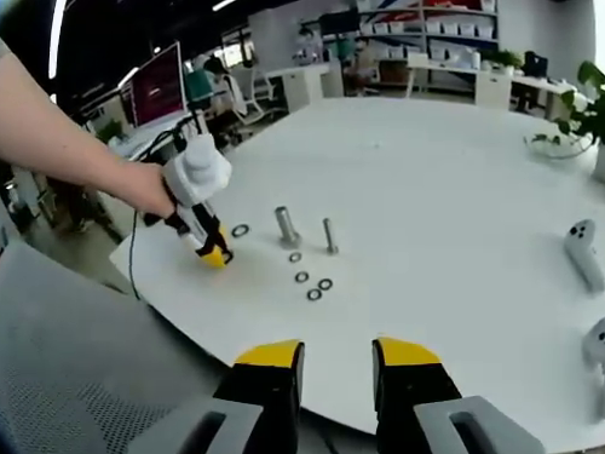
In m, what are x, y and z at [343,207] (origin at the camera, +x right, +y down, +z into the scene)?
(0.071, -0.034, 0.445)

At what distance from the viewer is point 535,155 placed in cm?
45.6

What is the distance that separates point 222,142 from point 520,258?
2.830 meters

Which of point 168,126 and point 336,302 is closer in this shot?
point 336,302

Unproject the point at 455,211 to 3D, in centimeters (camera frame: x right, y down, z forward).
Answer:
(25.3, -2.7, 37.2)

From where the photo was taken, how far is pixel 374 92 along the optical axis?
13.290 feet

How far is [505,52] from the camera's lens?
5.626 ft

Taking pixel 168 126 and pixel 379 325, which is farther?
pixel 168 126

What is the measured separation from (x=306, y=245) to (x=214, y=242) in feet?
0.461

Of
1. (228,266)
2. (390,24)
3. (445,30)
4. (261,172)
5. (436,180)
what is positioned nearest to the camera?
(228,266)

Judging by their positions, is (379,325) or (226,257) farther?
(226,257)

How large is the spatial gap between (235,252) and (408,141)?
51.7 centimetres

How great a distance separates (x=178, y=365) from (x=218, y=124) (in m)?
2.841

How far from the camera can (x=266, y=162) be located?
676 millimetres

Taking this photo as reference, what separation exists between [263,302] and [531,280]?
14.51 inches

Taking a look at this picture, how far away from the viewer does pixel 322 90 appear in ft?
11.737

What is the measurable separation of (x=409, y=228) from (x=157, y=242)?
1.657 ft

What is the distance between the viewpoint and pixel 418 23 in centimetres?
335.6

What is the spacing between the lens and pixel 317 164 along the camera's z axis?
23.63 inches

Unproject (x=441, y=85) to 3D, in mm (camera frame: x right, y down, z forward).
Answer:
(2538, -2697, 3769)

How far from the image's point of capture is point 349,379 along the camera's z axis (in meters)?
0.223

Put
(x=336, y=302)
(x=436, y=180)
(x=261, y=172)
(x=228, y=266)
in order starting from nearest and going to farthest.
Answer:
(x=336, y=302)
(x=228, y=266)
(x=436, y=180)
(x=261, y=172)

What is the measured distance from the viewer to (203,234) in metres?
0.341
